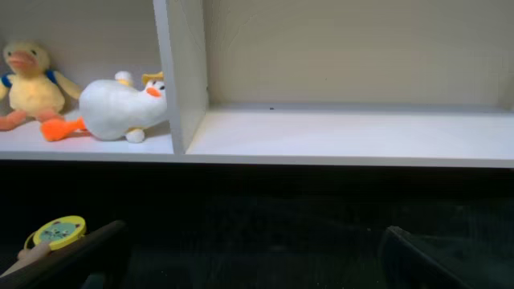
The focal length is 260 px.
The white duck plush at 120,109 sits 0.263 m from the gripper's fingertips.
The yellow duck plush at 36,96 is positioned to the gripper's left.
In the gripper's forward direction, the gap from the tips to the yellow duck plush at 36,96 measures 0.270 m.
